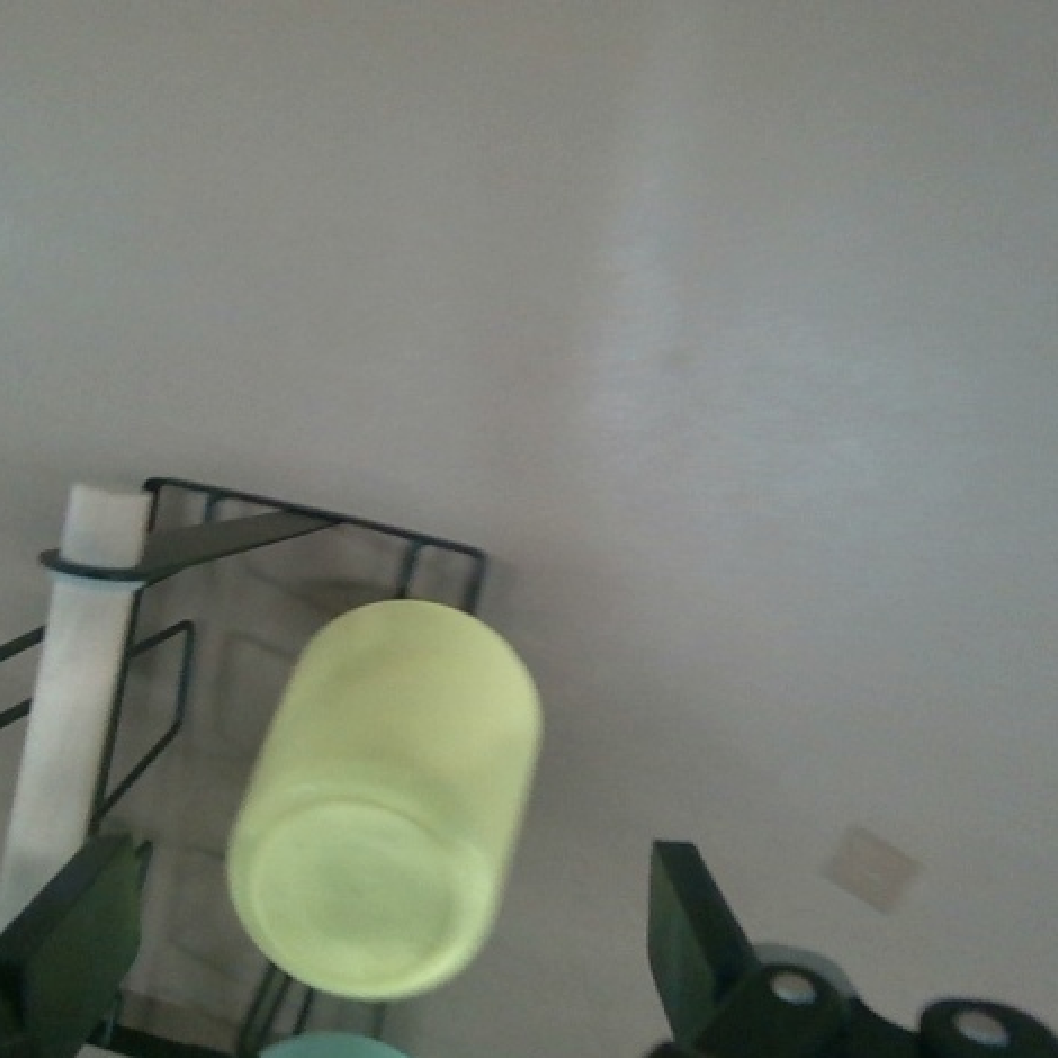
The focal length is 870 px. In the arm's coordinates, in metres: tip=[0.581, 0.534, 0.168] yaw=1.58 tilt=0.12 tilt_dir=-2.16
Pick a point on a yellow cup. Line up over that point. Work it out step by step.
Yellow cup: pixel (386, 798)
Spot straight below the gripper: (413, 833)
Gap right in the image ~ -0.006 m
Gap up in the image ~ 0.007 m
Image right, in the arm's axes = (cos(yaw), sin(yaw)) = (cos(1.58), sin(1.58)) = (-0.009, 1.000)
Image up, in the arm's axes = (-sin(yaw), cos(yaw)) = (-1.000, -0.009)
Move = gap right * image right + gap up * image up = -0.006 * (-0.009, 1.000) + 0.007 * (-1.000, -0.009) = (-0.007, -0.006) m
Target = tip + move = (0.581, 0.534) + (-0.007, -0.006) = (0.574, 0.528) m
Distance to move = sqrt((-0.007)**2 + (-0.006)**2) = 0.009 m
Lined up to begin with (within 0.02 m)? 0.009 < 0.02, so yes
